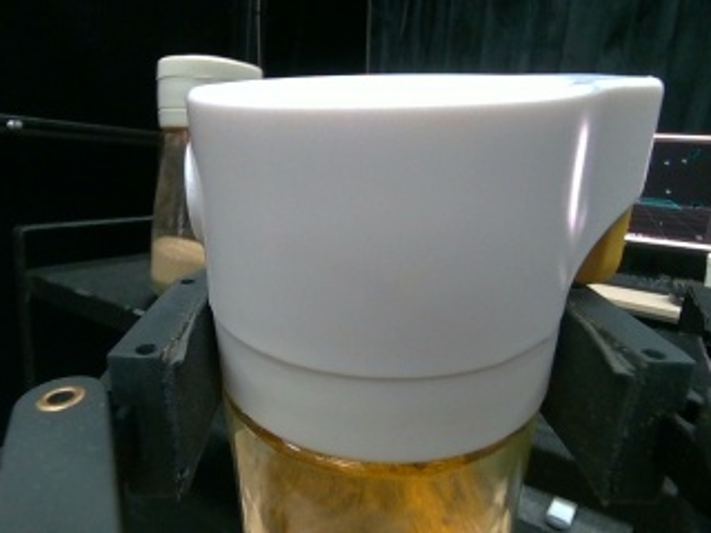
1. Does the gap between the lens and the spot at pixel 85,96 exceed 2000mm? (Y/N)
N
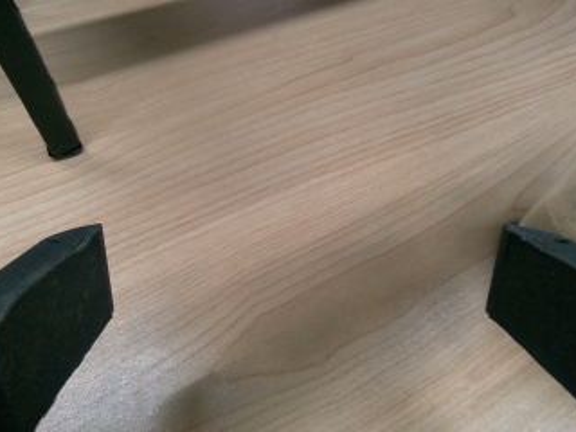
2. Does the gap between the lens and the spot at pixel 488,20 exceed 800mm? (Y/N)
N
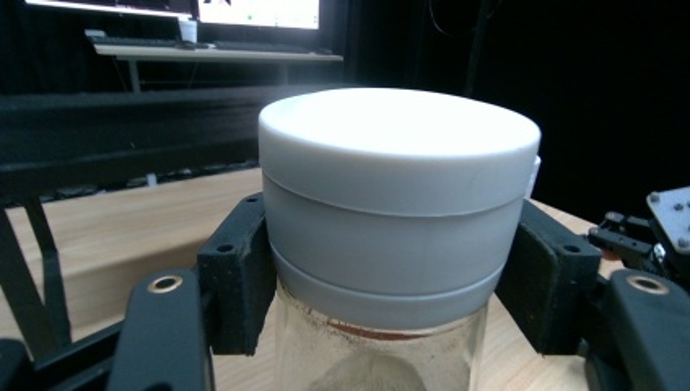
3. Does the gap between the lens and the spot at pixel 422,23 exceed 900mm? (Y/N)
Y
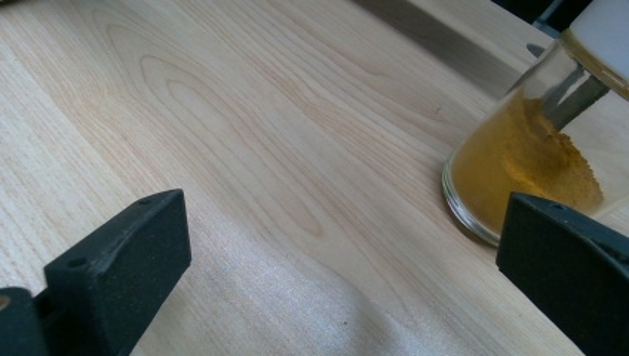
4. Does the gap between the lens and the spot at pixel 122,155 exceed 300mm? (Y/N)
N
